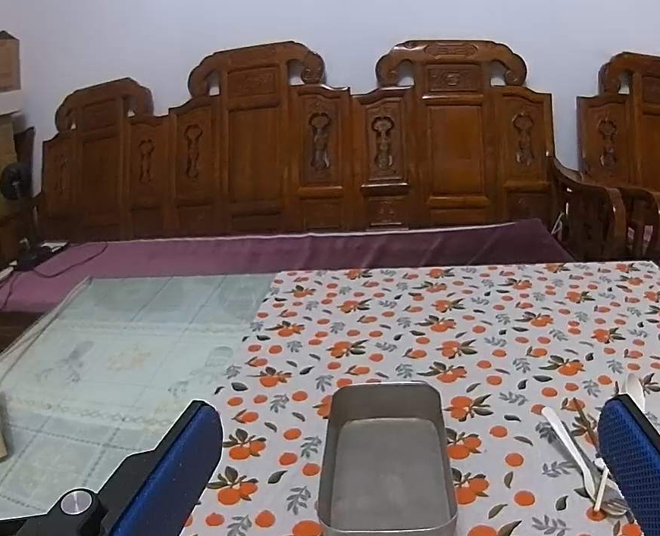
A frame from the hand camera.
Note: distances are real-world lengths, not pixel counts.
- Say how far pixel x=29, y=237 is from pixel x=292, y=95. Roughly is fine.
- 1.3 m
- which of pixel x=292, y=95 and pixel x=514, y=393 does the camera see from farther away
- Farther: pixel x=292, y=95
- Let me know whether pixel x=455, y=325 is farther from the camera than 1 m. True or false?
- False
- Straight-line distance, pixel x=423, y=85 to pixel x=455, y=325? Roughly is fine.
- approx 1.1 m
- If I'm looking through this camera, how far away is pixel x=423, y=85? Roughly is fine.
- Close to 1.5 m.
